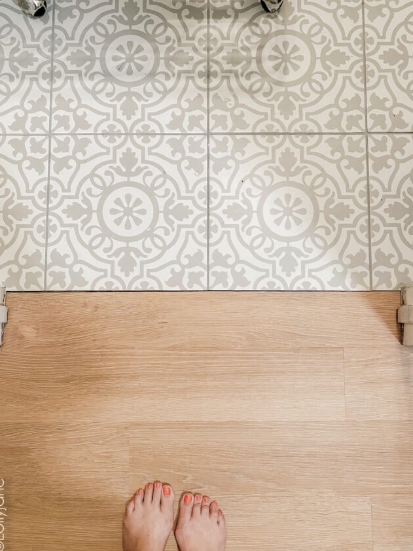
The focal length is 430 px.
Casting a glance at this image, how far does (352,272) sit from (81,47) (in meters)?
0.85

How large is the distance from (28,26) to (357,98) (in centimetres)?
82

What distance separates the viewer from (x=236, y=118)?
1.04 meters

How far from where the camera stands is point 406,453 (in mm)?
986

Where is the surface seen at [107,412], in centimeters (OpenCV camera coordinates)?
(-23, 31, 99)

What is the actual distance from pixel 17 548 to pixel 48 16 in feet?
4.11

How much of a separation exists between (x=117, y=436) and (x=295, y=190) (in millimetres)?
707

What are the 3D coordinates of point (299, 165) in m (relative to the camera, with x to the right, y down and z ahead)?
(0.22, -0.26, 1.04)

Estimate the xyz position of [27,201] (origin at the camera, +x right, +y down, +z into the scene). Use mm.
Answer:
(-427, -176, 1028)

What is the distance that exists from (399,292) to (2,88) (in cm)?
107

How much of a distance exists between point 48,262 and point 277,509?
0.77 metres

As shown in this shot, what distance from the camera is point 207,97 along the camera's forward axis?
104cm

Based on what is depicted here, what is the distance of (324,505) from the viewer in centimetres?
97

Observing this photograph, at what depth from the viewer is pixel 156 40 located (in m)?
1.05

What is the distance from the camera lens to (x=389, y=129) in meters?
1.04

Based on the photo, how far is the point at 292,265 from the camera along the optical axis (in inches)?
40.0

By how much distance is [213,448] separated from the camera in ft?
3.22

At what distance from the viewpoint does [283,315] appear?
100 cm
